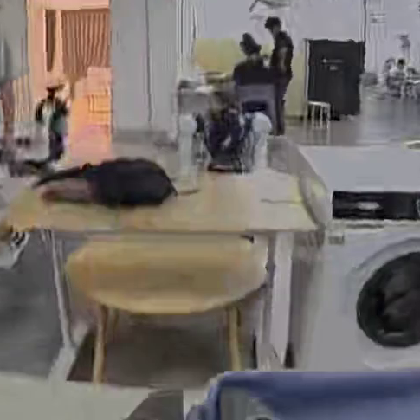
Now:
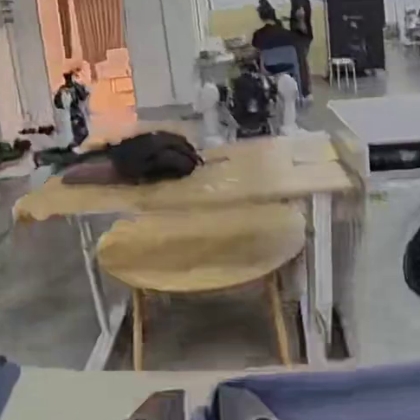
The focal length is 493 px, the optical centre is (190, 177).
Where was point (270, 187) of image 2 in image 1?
[237, 222]
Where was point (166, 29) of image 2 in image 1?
[150, 53]
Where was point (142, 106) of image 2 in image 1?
[118, 127]
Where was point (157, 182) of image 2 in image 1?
[132, 206]
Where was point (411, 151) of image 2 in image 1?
[372, 201]
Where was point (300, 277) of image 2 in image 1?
[258, 311]
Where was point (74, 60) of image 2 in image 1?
[55, 74]
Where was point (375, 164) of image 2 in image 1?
[337, 210]
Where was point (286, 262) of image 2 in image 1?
[246, 295]
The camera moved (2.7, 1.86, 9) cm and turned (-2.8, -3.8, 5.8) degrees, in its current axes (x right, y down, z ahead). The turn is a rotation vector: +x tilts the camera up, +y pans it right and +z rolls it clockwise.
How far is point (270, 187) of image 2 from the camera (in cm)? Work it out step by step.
In image 1: (237, 222)
Lens distortion: small
Without the rotation = (237, 222) rotated by (2.8, 3.8, -5.8) degrees = (273, 191)
Disparity in y = 191 - 187 = 4 px, too small to triangulate
Depth ~ 131.9 cm
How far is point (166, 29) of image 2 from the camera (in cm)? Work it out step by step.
In image 1: (150, 53)
Lens distortion: too large to triangulate
Depth ~ 593.5 cm
